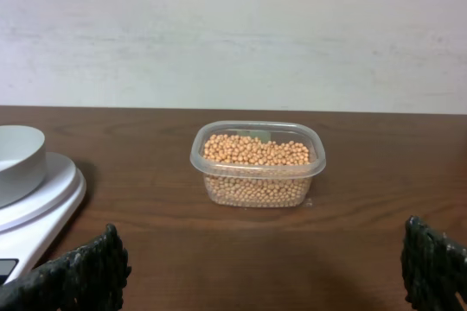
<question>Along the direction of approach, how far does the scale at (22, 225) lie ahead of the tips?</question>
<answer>15.7cm.</answer>
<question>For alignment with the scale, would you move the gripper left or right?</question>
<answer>Left.</answer>
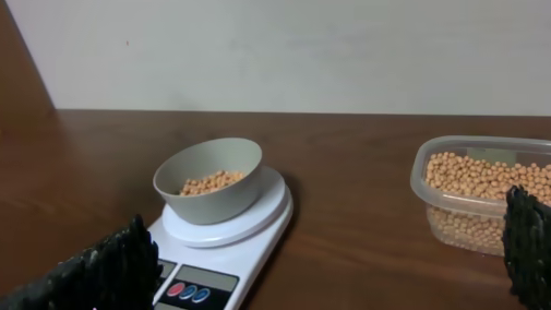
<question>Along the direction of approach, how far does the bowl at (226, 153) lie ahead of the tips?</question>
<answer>31.2cm.</answer>
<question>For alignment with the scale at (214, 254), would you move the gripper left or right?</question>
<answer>Left.</answer>
